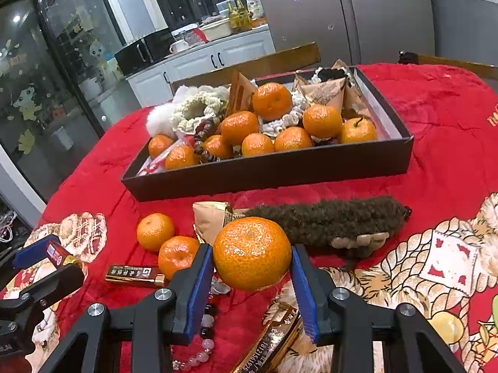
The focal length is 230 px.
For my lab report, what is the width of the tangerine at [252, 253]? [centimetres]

Maybe 3.8 centimetres.

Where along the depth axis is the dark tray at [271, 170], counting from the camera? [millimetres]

Somewhere near 206 millimetres.

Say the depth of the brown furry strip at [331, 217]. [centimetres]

Estimated at 14.1 centimetres.

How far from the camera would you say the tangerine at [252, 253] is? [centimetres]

Its depth is about 10.1 centimetres.

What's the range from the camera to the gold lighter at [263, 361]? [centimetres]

It's about 10.9 centimetres away.

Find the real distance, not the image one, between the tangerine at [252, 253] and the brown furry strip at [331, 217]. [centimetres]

Somewhere around 6.5 centimetres.

